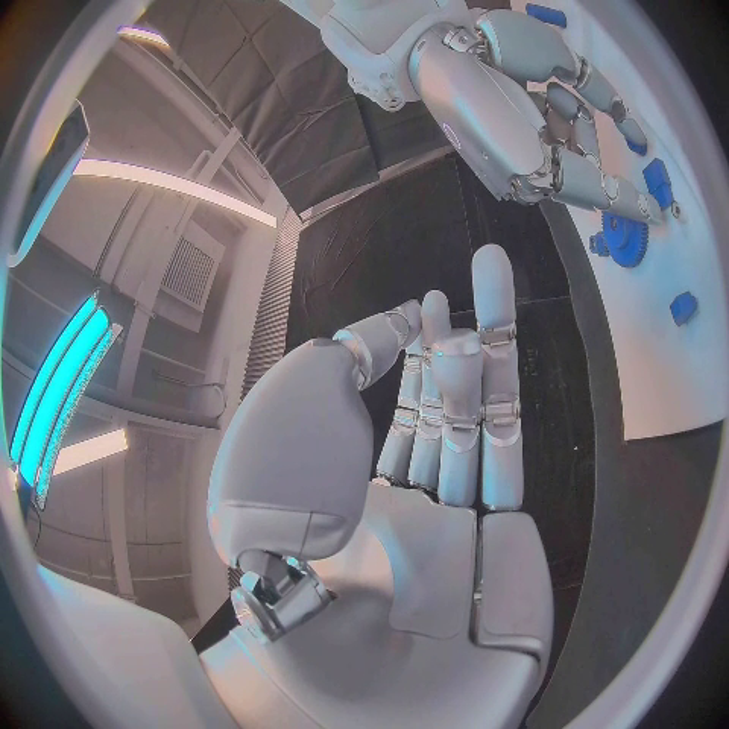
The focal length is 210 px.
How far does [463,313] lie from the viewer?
686mm

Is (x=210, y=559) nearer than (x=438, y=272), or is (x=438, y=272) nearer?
(x=438, y=272)

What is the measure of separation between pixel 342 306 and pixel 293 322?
13.86 inches

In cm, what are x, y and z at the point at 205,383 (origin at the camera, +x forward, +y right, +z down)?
(159.0, -150.7, 13.1)

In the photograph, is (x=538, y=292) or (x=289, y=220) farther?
(x=289, y=220)

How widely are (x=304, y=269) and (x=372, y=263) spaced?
49.8 cm

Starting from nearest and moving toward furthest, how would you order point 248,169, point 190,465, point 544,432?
1. point 544,432
2. point 190,465
3. point 248,169

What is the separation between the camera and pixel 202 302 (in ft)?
5.135

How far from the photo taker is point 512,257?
2.048 feet

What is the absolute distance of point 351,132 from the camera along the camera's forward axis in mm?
814

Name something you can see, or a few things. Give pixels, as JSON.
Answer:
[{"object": "blue gear", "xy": [620, 237]}]

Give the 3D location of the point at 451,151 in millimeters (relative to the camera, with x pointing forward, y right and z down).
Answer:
(832, 455, -924)

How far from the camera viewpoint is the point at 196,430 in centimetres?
128.4

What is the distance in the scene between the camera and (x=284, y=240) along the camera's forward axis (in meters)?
1.424

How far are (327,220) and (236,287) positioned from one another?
1.186 m

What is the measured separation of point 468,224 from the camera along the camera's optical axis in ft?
2.407

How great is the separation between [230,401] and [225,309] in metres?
0.837

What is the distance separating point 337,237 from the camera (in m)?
1.101
